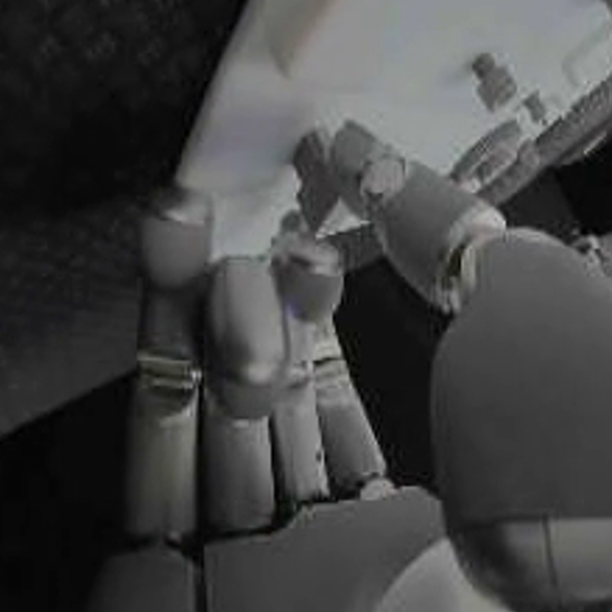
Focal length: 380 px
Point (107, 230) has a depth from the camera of 0.118 m.
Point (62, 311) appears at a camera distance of 0.138 m.
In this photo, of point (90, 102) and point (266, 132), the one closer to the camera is point (90, 102).
